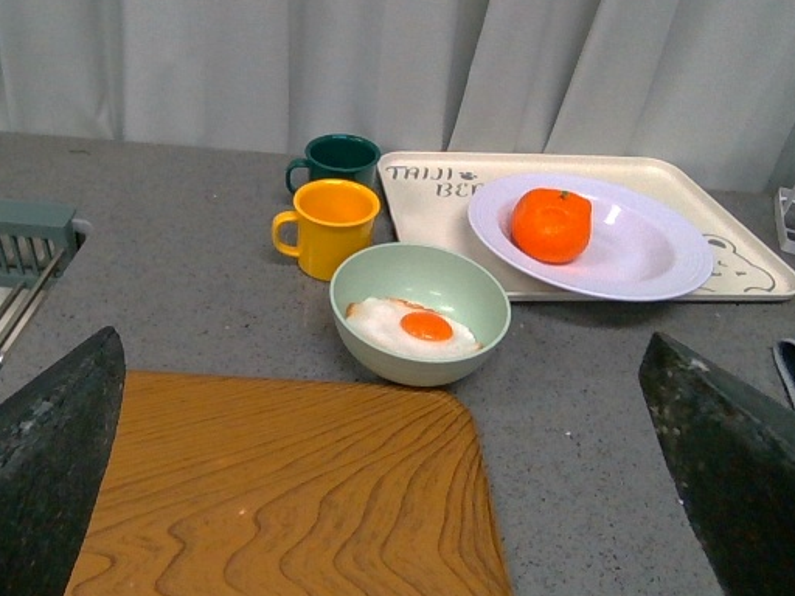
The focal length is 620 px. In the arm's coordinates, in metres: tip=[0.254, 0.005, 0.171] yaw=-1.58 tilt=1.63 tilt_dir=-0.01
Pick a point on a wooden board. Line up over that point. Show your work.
Wooden board: pixel (292, 492)
Going straight down, the gripper lands: below the picture
Error right in the picture ≈ -0.020 m
Error up in the picture ≈ 0.180 m
Picture right, in the arm's axes = (cos(yaw), sin(yaw)) = (cos(-1.58), sin(-1.58)) = (-0.009, -1.000)
Picture up, in the arm's axes = (-sin(yaw), cos(yaw)) = (1.000, -0.009)
Move = error right × picture right + error up × picture up = -0.020 × (-0.009, -1.000) + 0.180 × (1.000, -0.009) = (0.180, 0.018) m
Target = tip + move = (0.254, 0.005) + (0.180, 0.018) = (0.434, 0.023) m
Distance to move = √(0.180² + 0.018²) = 0.181 m
Lined up to begin with (within 0.02 m)? 0.181 ≥ 0.02, so no
